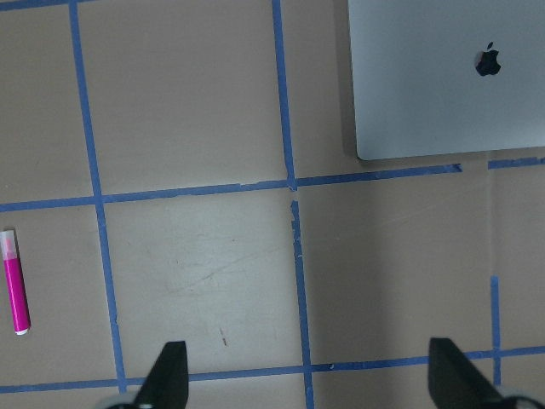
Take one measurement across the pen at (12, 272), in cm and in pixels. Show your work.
Real span ≈ 13.5 cm
Endpoints: (6, 231), (23, 334)
Span in pixels = √((23 − 6)² + (334 − 231)²) = 104 px
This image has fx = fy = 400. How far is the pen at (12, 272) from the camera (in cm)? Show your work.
Distance = focal length × real span ÷ span in pixels = 400 × 13.5 ÷ 104 = 51.9 cm
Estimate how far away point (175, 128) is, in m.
0.48
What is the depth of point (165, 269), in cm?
50.5
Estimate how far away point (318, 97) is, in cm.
46.9
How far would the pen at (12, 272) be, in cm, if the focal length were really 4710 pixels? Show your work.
Distance = focal length × real span ÷ span in pixels = 4710 × 13.5 ÷ 104 = 611.4 cm
